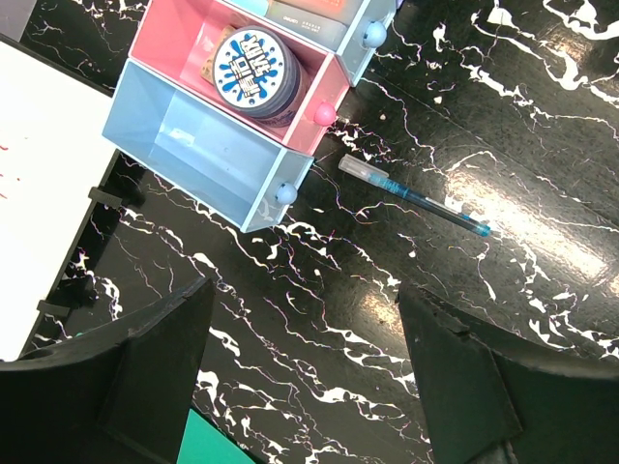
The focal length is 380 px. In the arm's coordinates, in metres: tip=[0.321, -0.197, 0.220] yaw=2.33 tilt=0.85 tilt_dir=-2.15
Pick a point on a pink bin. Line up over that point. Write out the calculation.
Pink bin: at (179, 33)
Where the gripper would land: (365, 247)
Offset right in the picture ~ -0.174 m
Offset up in the picture ~ 0.200 m
Picture right, in the arm's axes = (cos(yaw), sin(yaw)) = (cos(2.33), sin(2.33)) = (-0.688, 0.725)
Picture up, in the arm's axes = (-sin(yaw), cos(yaw)) = (-0.725, -0.688)
Move = offset right * picture right + offset up * picture up = -0.174 * (-0.688, 0.725) + 0.200 * (-0.725, -0.688) = (-0.025, -0.264) m
Target = tip + move = (0.321, -0.197) + (-0.025, -0.264) = (0.296, -0.461) m
Distance to move = sqrt((-0.025)**2 + (-0.264)**2) = 0.265 m
Already lined up (within 0.02 m)? 0.265 >= 0.02, so no
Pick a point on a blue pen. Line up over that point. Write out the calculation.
Blue pen: at (351, 164)
Where the gripper would land: (365, 247)
Offset right in the picture ~ -0.014 m
Offset up in the picture ~ 0.075 m
Picture right, in the arm's axes = (cos(yaw), sin(yaw)) = (cos(2.33), sin(2.33)) = (-0.688, 0.725)
Picture up, in the arm's axes = (-sin(yaw), cos(yaw)) = (-0.725, -0.688)
Move = offset right * picture right + offset up * picture up = -0.014 * (-0.688, 0.725) + 0.075 * (-0.725, -0.688) = (-0.045, -0.062) m
Target = tip + move = (0.321, -0.197) + (-0.045, -0.062) = (0.276, -0.259) m
Distance to move = sqrt((-0.045)**2 + (-0.062)**2) = 0.077 m
Already lined up (within 0.02 m)? 0.077 >= 0.02, so no
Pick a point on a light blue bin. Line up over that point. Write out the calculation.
Light blue bin: at (230, 168)
Where the gripper would land: (365, 247)
Offset right in the picture ~ -0.136 m
Offset up in the picture ~ 0.075 m
Picture right, in the arm's axes = (cos(yaw), sin(yaw)) = (cos(2.33), sin(2.33)) = (-0.688, 0.725)
Picture up, in the arm's axes = (-sin(yaw), cos(yaw)) = (-0.725, -0.688)
Move = offset right * picture right + offset up * picture up = -0.136 * (-0.688, 0.725) + 0.075 * (-0.725, -0.688) = (0.039, -0.150) m
Target = tip + move = (0.321, -0.197) + (0.039, -0.150) = (0.360, -0.347) m
Distance to move = sqrt(0.039**2 + (-0.150)**2) = 0.155 m
Already lined up (within 0.02 m)? 0.155 >= 0.02, so no
